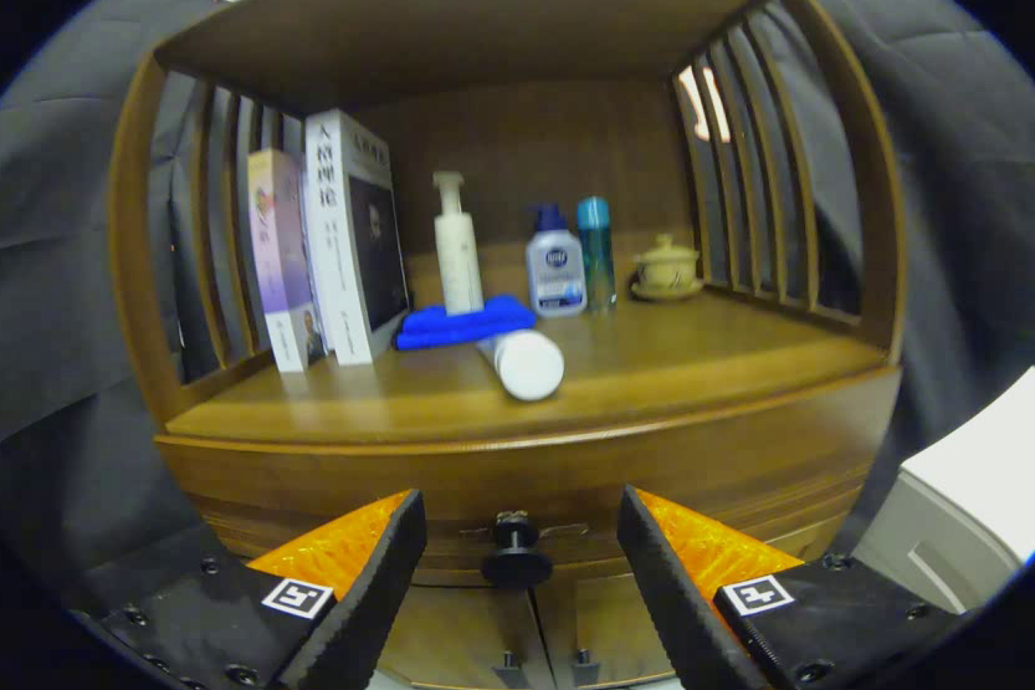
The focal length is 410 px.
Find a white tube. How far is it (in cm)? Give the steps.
Location: (523, 361)
Endpoints: (496, 374), (563, 357)
Span in the image = sqrt((563 - 496)**2 + (374 - 357)**2) = 69 px
True span ~ 3.9 cm
Depth = focal length * true span / span in the image = 410 * 3.9 / 69 = 23.2 cm
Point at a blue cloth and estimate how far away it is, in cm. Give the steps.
Location: (462, 323)
Endpoints: (398, 334), (531, 310)
Span in the image = sqrt((531 - 398)**2 + (334 - 310)**2) = 135 px
True span ~ 13.2 cm
Depth = focal length * true span / span in the image = 410 * 13.2 / 135 = 40.1 cm
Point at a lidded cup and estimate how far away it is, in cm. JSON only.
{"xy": [666, 266], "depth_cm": 43.5}
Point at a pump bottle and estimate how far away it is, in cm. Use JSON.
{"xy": [457, 246], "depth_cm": 41.8}
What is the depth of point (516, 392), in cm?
22.7
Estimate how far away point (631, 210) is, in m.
0.506
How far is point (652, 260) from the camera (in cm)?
43.8
